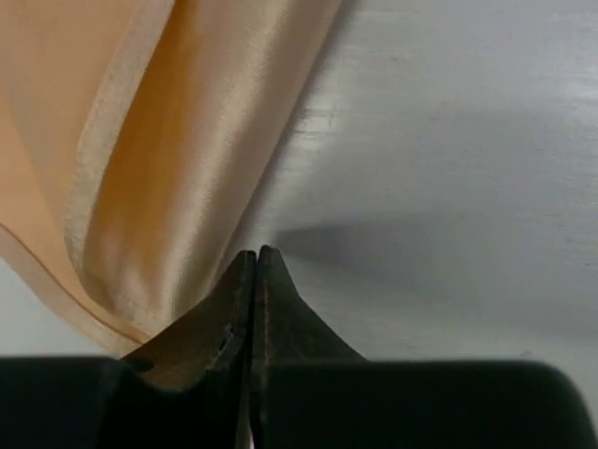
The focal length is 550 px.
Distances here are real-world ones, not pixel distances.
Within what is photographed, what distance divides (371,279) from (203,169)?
5.6cm

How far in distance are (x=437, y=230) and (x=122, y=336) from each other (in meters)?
0.100

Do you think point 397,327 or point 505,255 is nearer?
point 505,255

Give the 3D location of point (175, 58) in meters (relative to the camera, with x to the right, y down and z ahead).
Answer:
(-0.032, -0.043, 0.138)

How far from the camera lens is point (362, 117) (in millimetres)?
135

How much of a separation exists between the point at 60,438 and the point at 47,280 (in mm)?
168

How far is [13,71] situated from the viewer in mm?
159

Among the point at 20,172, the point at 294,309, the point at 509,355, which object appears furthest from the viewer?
the point at 20,172

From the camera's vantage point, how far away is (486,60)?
121mm

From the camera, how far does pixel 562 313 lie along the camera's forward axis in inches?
5.64

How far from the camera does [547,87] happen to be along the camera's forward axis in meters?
0.120

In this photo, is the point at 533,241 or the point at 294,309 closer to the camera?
the point at 294,309

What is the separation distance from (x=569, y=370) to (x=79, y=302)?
0.147 metres

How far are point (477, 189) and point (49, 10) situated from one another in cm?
12.4

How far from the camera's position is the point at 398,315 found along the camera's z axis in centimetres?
15.9

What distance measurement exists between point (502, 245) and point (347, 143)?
0.153ft

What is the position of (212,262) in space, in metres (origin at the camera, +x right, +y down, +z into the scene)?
(-0.025, 0.011, 0.157)

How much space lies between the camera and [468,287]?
0.486ft

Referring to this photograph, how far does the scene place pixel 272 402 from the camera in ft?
0.110

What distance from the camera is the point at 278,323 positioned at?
3.69 inches

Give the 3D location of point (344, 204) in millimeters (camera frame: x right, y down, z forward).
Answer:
(12, -6, 148)

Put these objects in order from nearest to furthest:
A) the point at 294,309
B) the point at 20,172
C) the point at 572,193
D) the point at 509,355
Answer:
1. the point at 294,309
2. the point at 572,193
3. the point at 509,355
4. the point at 20,172
